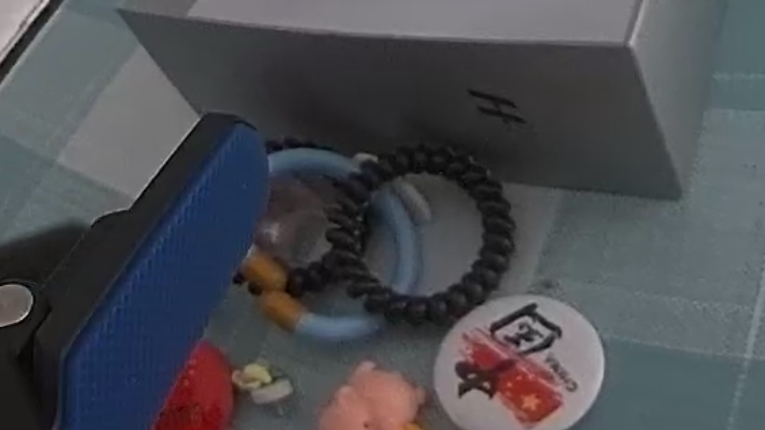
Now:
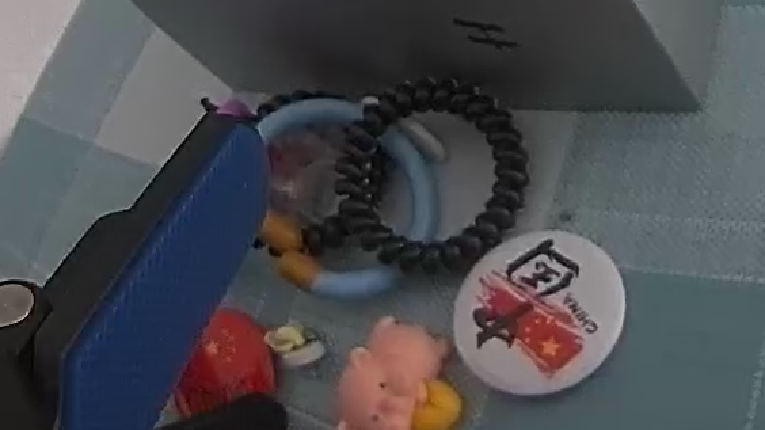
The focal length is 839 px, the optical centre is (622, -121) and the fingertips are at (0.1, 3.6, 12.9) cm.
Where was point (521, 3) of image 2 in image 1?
[536, 82]
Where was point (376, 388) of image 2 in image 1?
[360, 427]
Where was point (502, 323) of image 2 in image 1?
[484, 376]
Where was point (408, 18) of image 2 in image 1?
[415, 84]
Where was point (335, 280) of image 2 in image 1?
[318, 322]
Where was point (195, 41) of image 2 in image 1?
[184, 77]
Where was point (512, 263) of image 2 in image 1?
[495, 322]
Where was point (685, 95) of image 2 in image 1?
[672, 185]
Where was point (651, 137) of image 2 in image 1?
[633, 220]
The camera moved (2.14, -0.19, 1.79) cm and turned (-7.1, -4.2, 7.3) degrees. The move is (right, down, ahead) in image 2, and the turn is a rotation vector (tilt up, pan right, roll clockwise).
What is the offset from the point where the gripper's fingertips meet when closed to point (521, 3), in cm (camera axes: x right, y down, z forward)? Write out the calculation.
In image 1: (536, 82)
Lens distortion: small
With the camera's turn undone = (536, 82) rotated by (7.1, 4.2, -7.3) degrees = (618, -21)
Shift in x = 618 - 521 = 97 px
Pixels from centre = 618 - 622 = -4 px
Depth = (focal length * move right - pixels from centre * move ahead) / shift = (839 * 2.14 - (-4) * 1.79) / 97 = (1795.46 - (-7.16)) / 97 = 1802.62 / 97 = 18.6 cm
Right of the camera = (x - centre x) * depth / focal length = (521 - 622) * 18.6 / 839 = -2.2 cm
Down from the camera = (y - centre y) * depth / focal length = (3 - (-121)) * 18.6 / 839 = 2.7 cm
From the fingertips = (right, down, depth) - fingertips = (-2.2, 2.7, 18.6) - (0.1, 3.6, 12.9) = (-2.3, -0.9, 5.7) cm
Between the fingers? no
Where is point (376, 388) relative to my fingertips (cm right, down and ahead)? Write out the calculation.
In image 1: (360, 427)
Lens distortion: large, but it mostly cancels out here
With the camera's turn undone = (360, 427) rotated by (7.1, 4.2, -7.3) degrees = (500, 304)
Shift in x = 500 - 376 = 124 px
Pixels from centre = 500 - 622 = -122 px
Depth = (focal length * move right - pixels from centre * move ahead) / shift = (839 * 2.14 - (-122) * 1.79) / 124 = (1795.46 - (-218.38)) / 124 = 2013.84 / 124 = 16.2 cm
Right of the camera: about -5.7 cm
Down from the camera: about 11.8 cm
From the fingertips = (right, down, depth) - fingertips = (-5.7, 11.8, 16.2) - (0.1, 3.6, 12.9) = (-5.8, 8.2, 3.3) cm
Between the fingers? no
